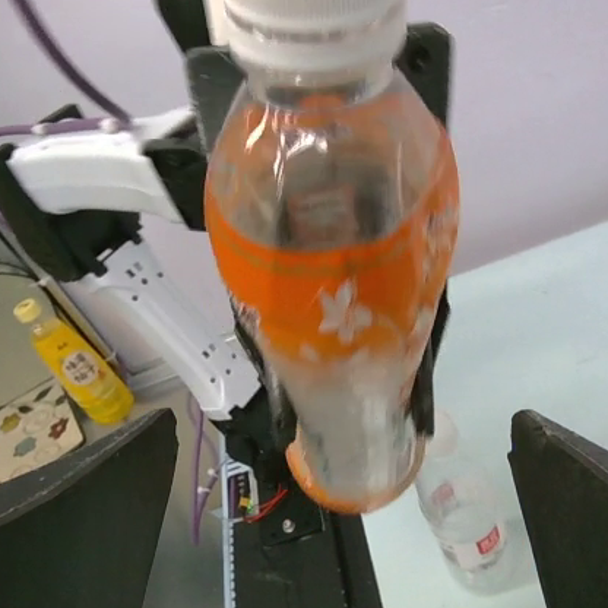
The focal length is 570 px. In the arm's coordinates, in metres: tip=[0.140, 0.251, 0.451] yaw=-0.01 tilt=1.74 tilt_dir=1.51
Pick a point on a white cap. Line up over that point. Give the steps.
White cap: at (276, 34)
Going straight down, the gripper lands at: (342, 417)
Gap right in the picture ~ 0.013 m (measured in the arm's xy plane; from this camera angle, the point appears left of the landing spot)
Gap up in the picture ~ 0.013 m
Picture right, in the arm's axes = (cos(yaw), sin(yaw)) = (cos(-0.01), sin(-0.01)) = (1.000, -0.010)
Picture up, in the arm's axes = (-sin(yaw), cos(yaw)) = (0.010, 1.000)
Move = gap right * picture right + gap up * picture up = 0.013 * (1.000, -0.010) + 0.013 * (0.010, 1.000) = (0.013, 0.013) m
Goal = tip + move = (0.140, 0.251) + (0.013, 0.013) = (0.153, 0.264) m
Length of the move = sqrt(0.013**2 + 0.013**2) = 0.018 m
Lined up before the move (within 0.02 m)? 0.018 < 0.02, so yes
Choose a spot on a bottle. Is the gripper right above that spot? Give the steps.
Bottle: at (332, 187)
Going straight down, the gripper lands at: (342, 417)
Gap right in the picture ~ 0.014 m
Gap up in the picture ~ 0.008 m
Picture right, in the arm's axes = (cos(yaw), sin(yaw)) = (cos(-0.01), sin(-0.01)) = (1.000, -0.010)
Picture up, in the arm's axes = (-sin(yaw), cos(yaw)) = (0.010, 1.000)
Move = gap right * picture right + gap up * picture up = 0.014 * (1.000, -0.010) + 0.008 * (0.010, 1.000) = (0.014, 0.008) m
Goal = tip + move = (0.140, 0.251) + (0.014, 0.008) = (0.154, 0.259) m
Length of the move = sqrt(0.014**2 + 0.008**2) = 0.016 m
Lined up (within 0.02 m)? 0.016 < 0.02, so yes
